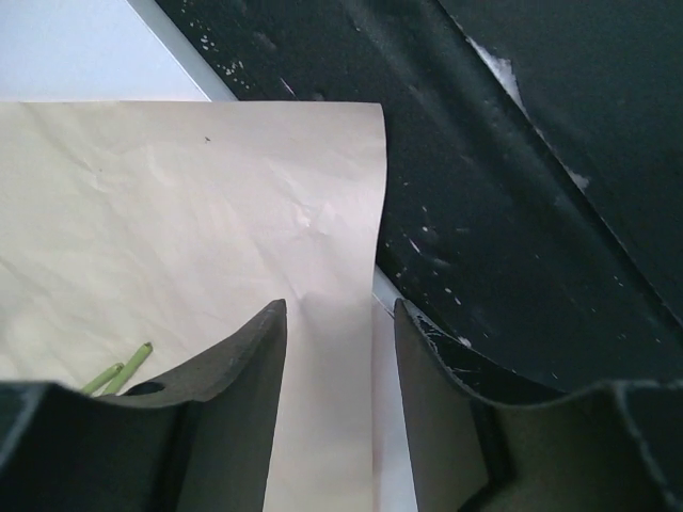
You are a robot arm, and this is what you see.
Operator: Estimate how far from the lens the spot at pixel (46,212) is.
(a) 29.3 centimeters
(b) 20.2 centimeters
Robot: b
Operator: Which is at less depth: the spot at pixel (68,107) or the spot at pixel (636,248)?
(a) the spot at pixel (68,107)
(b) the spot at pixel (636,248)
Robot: b
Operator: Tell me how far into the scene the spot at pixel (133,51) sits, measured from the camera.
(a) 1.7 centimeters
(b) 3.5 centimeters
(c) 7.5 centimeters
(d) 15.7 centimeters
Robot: d
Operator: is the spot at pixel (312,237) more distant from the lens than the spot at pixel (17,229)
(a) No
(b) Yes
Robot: a
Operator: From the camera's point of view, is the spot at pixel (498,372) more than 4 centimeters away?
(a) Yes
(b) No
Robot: a
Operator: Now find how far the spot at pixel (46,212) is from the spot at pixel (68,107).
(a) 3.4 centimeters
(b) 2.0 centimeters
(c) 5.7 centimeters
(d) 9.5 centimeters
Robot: c
